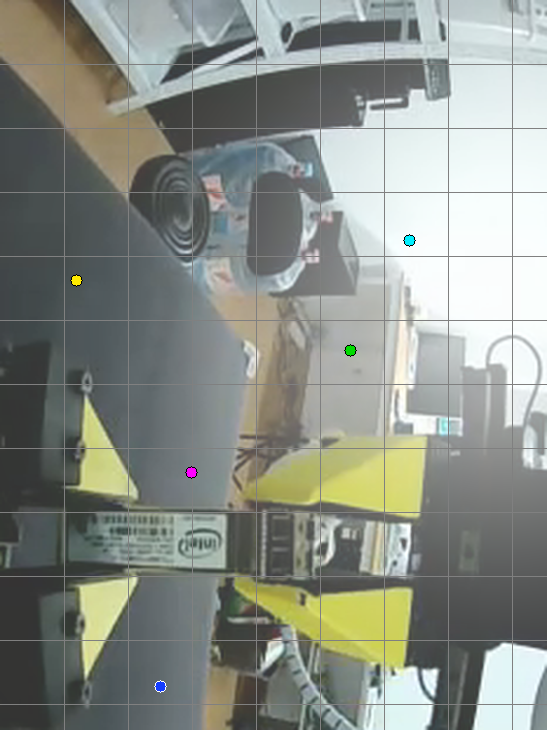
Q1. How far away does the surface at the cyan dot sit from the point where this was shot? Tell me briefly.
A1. Depth: 8.5 feet.

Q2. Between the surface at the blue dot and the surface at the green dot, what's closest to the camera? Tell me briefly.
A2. Going with the surface at the blue dot.

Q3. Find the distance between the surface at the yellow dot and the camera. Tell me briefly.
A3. I'd say 1.1 feet.

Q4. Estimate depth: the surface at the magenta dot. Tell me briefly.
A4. Somewhere near 1.6 feet.

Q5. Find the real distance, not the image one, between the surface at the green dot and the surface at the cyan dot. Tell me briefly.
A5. approx 3.4 feet

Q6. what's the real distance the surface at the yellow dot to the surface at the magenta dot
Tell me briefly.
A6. Approximately 0.8 feet.

